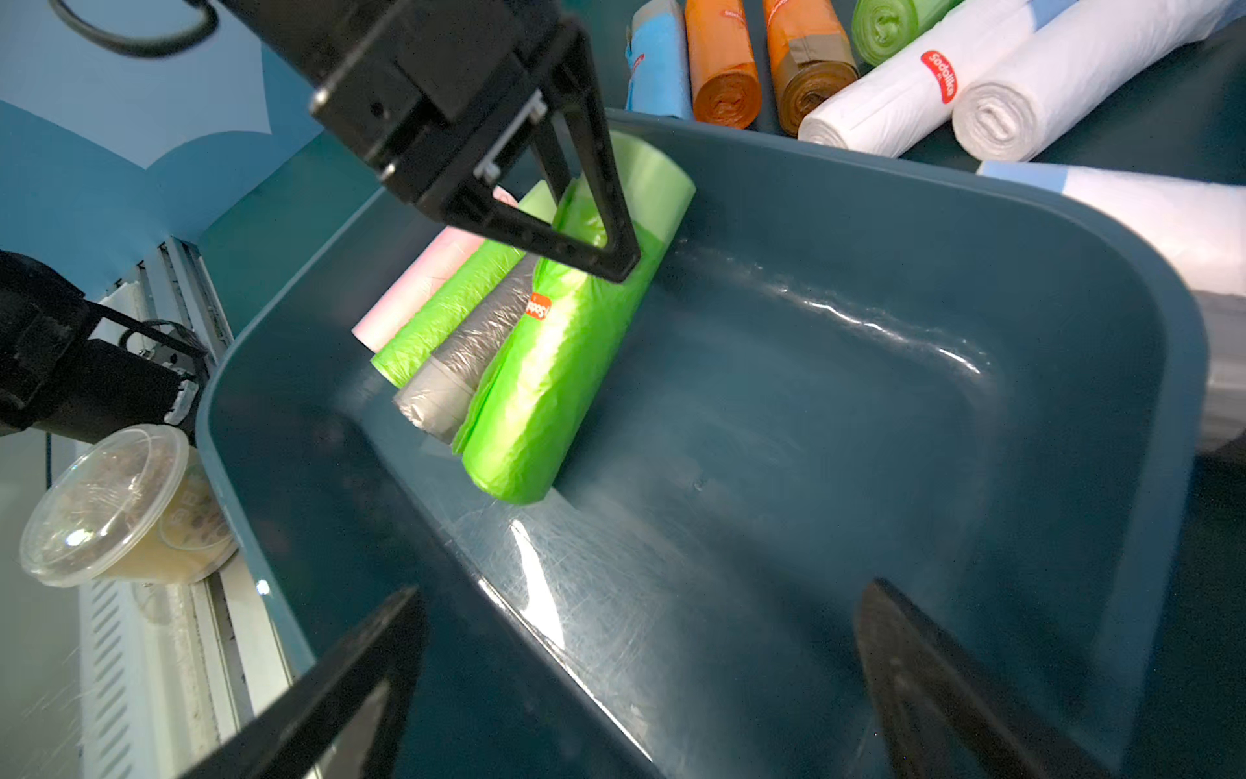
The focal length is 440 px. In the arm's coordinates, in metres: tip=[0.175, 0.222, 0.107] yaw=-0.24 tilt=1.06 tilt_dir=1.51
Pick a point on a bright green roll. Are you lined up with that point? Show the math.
Bright green roll: pixel (551, 363)
Going straight down, the gripper lands at: (706, 645)
Gap right in the picture ≈ -0.043 m
Gap up in the picture ≈ 0.087 m
Picture right, in the arm's axes = (cos(yaw), sin(yaw)) = (cos(-0.24), sin(-0.24)) = (0.971, -0.238)
Picture up, in the arm's axes = (-sin(yaw), cos(yaw)) = (0.238, 0.971)
Move = gap right × picture right + gap up × picture up = -0.043 × (0.971, -0.238) + 0.087 × (0.238, 0.971) = (-0.021, 0.095) m
Target = tip + move = (0.175, 0.222) + (-0.021, 0.095) = (0.154, 0.317) m
Distance to move = √((-0.021)² + 0.095²) = 0.097 m
Lined up (within 0.02 m)? 0.097 ≥ 0.02, so no
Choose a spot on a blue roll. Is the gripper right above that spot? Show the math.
Blue roll: pixel (659, 93)
Going straight down, the gripper lands at: (706, 645)
Gap right in the picture ≈ 0.002 m
Gap up in the picture ≈ 0.303 m
Picture right, in the arm's axes = (cos(yaw), sin(yaw)) = (cos(-0.24), sin(-0.24)) = (0.971, -0.238)
Picture up, in the arm's axes = (-sin(yaw), cos(yaw)) = (0.238, 0.971)
Move = gap right × picture right + gap up × picture up = 0.002 × (0.971, -0.238) + 0.303 × (0.238, 0.971) = (0.074, 0.294) m
Target = tip + move = (0.175, 0.222) + (0.074, 0.294) = (0.249, 0.516) m
Distance to move = √(0.074² + 0.294²) = 0.303 m
Lined up (within 0.02 m)? 0.303 ≥ 0.02, so no
